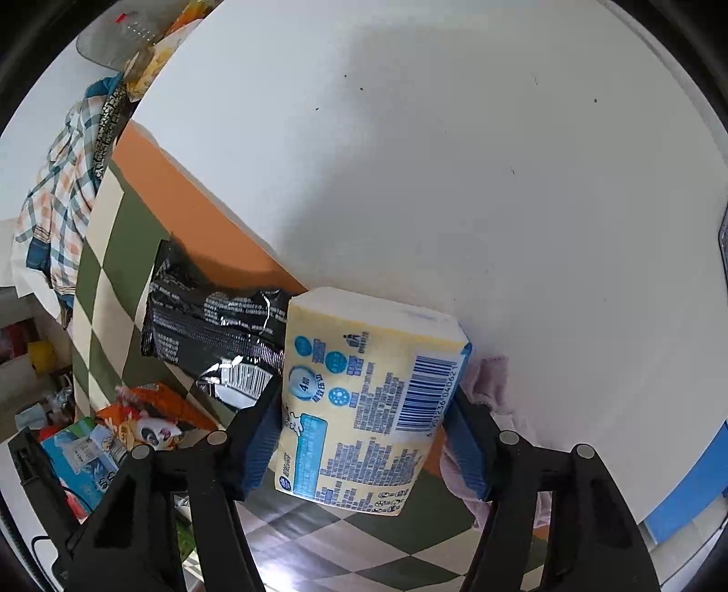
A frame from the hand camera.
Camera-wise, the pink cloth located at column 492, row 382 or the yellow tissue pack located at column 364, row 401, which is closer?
yellow tissue pack
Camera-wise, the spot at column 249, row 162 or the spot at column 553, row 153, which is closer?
spot at column 553, row 153
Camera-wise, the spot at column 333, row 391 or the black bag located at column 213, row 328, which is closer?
spot at column 333, row 391
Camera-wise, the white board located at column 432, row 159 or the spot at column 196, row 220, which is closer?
white board located at column 432, row 159
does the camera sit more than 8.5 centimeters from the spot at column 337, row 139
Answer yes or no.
yes
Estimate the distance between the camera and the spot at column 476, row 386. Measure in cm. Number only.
12.6
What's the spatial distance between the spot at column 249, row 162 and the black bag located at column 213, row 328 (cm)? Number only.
8.9
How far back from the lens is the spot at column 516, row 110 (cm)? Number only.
9.8
